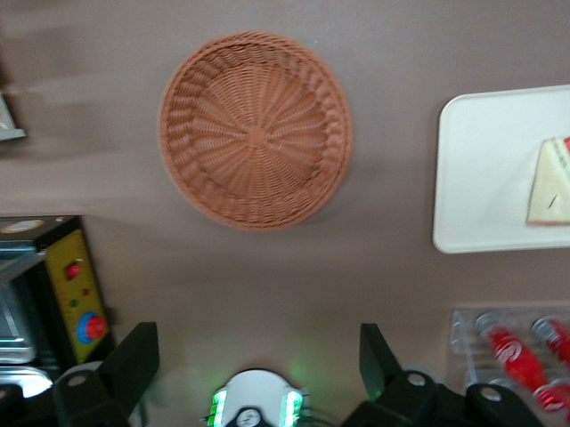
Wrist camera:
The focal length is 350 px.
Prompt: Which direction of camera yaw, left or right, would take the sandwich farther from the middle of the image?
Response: Left

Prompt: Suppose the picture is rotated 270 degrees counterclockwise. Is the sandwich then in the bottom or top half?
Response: Bottom

